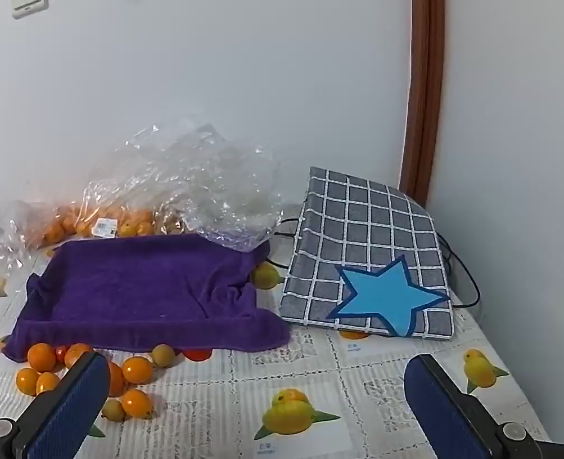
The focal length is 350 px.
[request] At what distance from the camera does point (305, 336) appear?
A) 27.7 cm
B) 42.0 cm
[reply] B)
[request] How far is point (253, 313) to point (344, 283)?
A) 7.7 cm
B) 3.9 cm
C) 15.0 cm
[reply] C)
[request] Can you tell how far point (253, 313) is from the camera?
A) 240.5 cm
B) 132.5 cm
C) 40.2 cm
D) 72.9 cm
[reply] C)
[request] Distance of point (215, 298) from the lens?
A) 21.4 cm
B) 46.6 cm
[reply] B)
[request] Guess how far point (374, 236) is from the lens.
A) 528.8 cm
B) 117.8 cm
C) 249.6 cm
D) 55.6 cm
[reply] D)
